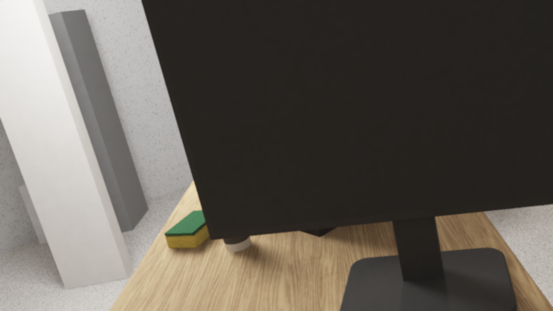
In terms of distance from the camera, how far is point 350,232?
0.982 metres

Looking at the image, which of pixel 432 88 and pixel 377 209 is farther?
pixel 377 209

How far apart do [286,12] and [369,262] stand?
0.397 metres

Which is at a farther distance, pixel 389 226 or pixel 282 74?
pixel 389 226

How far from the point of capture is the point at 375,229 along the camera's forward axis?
0.969 metres

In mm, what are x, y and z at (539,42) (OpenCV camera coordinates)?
(294, -127, 621)

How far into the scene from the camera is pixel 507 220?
2708mm

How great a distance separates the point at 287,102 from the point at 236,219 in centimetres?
19.2

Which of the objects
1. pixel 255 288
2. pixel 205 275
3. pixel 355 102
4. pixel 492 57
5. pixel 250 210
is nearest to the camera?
pixel 492 57

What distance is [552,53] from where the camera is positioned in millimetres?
622

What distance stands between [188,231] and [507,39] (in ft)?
2.239

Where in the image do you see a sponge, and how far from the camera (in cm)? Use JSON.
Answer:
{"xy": [188, 231], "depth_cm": 107.5}

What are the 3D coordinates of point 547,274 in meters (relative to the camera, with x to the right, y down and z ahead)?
(1.079, 0.472, 2.207)

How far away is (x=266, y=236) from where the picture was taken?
1.052 meters

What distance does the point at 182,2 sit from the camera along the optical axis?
71.0 cm

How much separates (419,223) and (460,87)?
0.189 metres

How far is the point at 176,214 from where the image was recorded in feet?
4.232

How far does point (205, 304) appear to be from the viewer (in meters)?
0.858
